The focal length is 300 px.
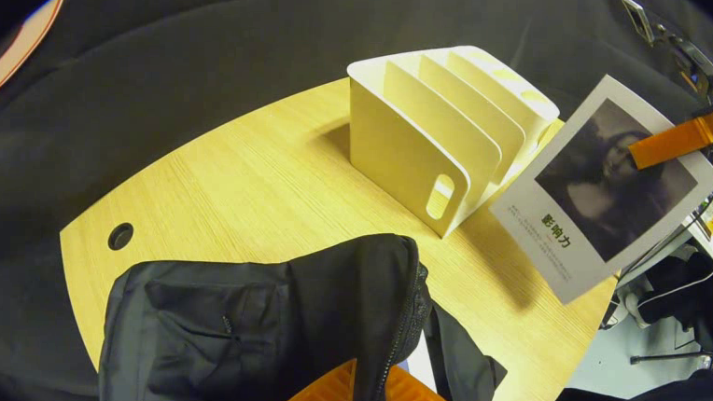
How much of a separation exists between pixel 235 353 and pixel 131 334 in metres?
0.131

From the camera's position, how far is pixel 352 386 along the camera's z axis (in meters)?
0.099

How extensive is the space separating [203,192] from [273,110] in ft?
0.876

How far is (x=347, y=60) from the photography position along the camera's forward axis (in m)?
0.649

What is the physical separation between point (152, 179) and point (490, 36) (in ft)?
3.170

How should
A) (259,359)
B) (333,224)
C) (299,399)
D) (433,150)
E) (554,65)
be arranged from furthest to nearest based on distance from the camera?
(554,65)
(333,224)
(433,150)
(259,359)
(299,399)

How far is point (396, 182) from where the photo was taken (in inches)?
16.69

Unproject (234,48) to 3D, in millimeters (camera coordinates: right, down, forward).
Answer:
(-212, -319, 437)

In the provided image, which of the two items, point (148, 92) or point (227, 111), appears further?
point (227, 111)

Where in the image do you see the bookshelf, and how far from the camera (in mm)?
(439, 131), 414 mm

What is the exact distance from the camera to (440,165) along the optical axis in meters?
0.332

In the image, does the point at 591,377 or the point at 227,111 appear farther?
the point at 591,377

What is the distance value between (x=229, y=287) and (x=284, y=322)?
0.075 m

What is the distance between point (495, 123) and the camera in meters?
0.418

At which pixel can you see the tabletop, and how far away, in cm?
[257, 178], 47.7 cm

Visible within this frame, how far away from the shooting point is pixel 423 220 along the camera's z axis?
422 mm

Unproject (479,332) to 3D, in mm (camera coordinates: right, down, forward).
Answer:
(155, 181, 314)

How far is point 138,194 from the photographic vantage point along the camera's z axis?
455 millimetres

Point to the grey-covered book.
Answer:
(605,187)

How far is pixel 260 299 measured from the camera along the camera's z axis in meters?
0.287
